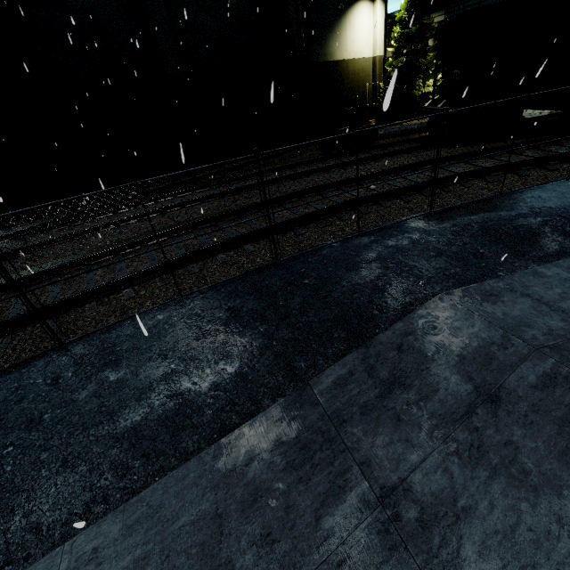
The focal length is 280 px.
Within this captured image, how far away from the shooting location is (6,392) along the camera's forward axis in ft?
13.0

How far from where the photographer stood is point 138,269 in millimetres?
6445

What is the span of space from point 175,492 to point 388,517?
5.58 ft

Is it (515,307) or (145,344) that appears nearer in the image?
(515,307)

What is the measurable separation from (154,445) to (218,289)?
2884 millimetres

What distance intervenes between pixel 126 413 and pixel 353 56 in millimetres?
30650

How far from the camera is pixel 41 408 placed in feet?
11.9

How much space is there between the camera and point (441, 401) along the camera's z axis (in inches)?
106

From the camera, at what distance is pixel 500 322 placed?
3.40 meters

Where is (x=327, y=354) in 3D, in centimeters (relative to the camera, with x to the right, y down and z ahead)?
(56, 93, 377)

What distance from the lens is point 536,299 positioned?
3639 mm

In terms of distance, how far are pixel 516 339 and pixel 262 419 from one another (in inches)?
114

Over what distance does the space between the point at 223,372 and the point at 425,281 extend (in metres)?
3.52

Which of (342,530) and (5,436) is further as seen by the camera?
(5,436)

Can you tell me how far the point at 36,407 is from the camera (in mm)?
3650

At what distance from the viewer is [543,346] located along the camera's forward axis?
304 cm

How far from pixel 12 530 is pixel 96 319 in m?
3.12

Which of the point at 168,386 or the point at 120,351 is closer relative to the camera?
the point at 168,386

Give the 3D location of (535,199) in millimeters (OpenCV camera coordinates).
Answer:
(5842, -2003, 6641)

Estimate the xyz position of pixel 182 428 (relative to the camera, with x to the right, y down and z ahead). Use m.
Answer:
(-1.13, 1.59, 3.14)

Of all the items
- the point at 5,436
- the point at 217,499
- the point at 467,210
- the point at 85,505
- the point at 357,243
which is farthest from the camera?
the point at 467,210

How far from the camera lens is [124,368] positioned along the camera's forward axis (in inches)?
158

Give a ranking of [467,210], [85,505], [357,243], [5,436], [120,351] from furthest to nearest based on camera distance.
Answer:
1. [467,210]
2. [357,243]
3. [120,351]
4. [5,436]
5. [85,505]
